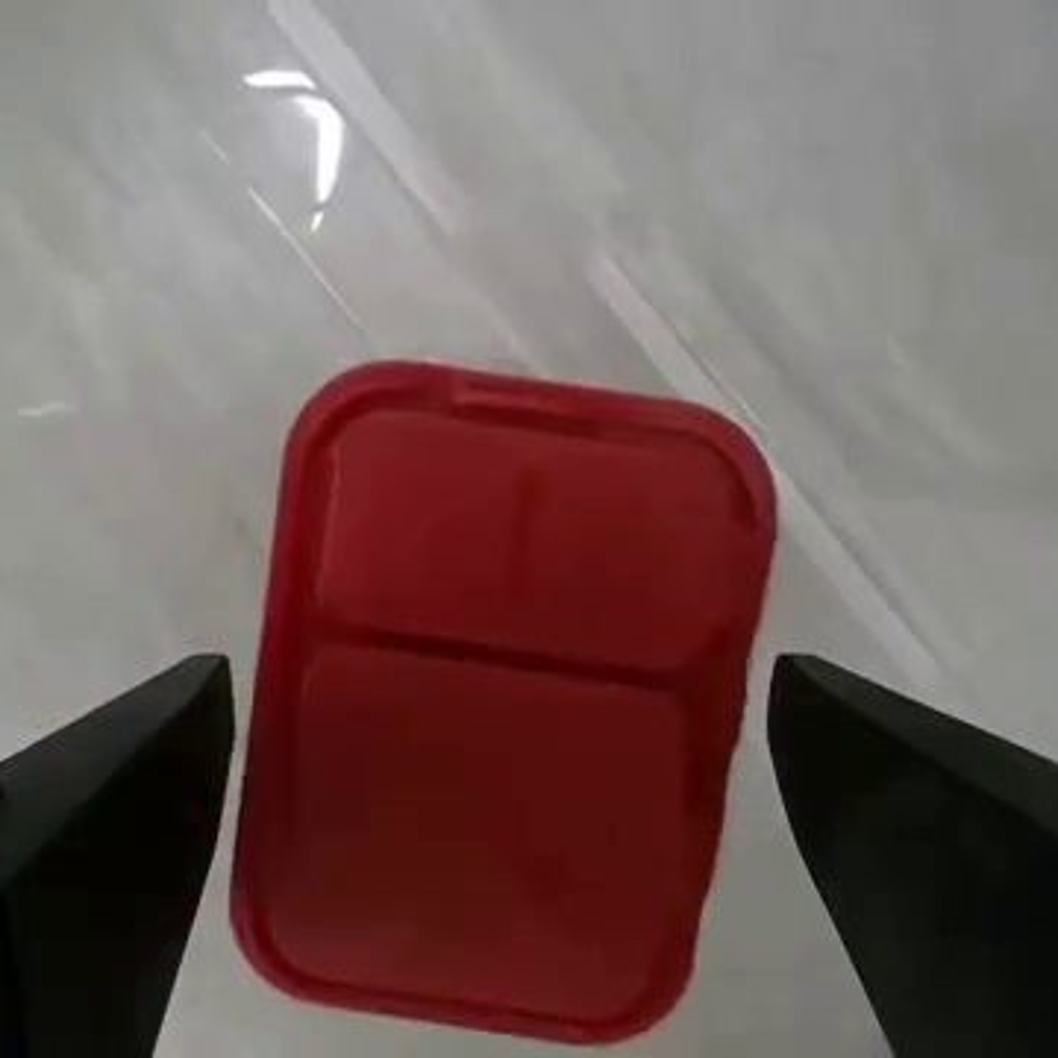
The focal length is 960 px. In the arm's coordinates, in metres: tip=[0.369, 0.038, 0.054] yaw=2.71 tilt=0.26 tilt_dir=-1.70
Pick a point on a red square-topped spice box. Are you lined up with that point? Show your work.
Red square-topped spice box: at (501, 692)
Where the gripper would land: (511, 703)
Offset right in the picture ~ -0.002 m
Offset up in the picture ~ 0.006 m
Picture right, in the arm's axes = (cos(yaw), sin(yaw)) = (cos(2.71), sin(2.71)) = (-0.908, 0.418)
Picture up, in the arm's axes = (-sin(yaw), cos(yaw)) = (-0.418, -0.908)
Move = offset right * picture right + offset up * picture up = -0.002 * (-0.908, 0.418) + 0.006 * (-0.418, -0.908) = (-0.001, -0.006) m
Goal = tip + move = (0.369, 0.038) + (-0.001, -0.006) = (0.368, 0.032) m
Distance to move = sqrt((-0.001)**2 + (-0.006)**2) = 0.006 m
Lined up (within 0.02 m)? 0.006 < 0.02, so yes
